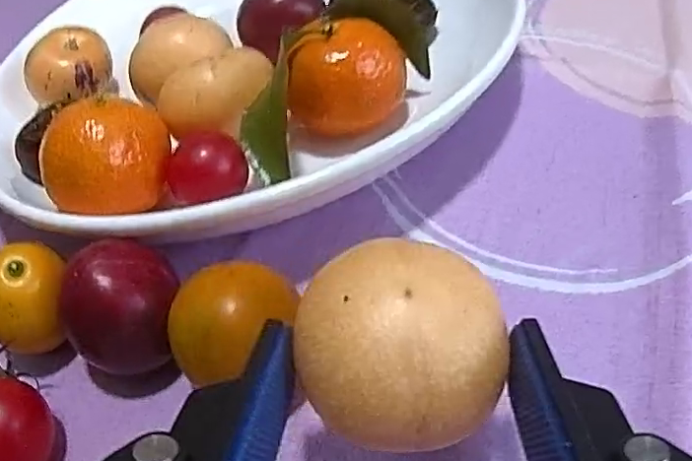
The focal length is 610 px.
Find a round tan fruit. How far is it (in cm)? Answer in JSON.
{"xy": [401, 344], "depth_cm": 11.2}
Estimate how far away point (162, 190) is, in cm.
19.4
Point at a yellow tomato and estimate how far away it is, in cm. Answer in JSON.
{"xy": [22, 295], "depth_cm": 15.8}
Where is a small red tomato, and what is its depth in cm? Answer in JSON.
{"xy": [7, 428], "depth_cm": 13.1}
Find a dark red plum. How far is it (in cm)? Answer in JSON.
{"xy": [120, 304], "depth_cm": 14.9}
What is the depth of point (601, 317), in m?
0.167
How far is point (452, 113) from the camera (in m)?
0.185
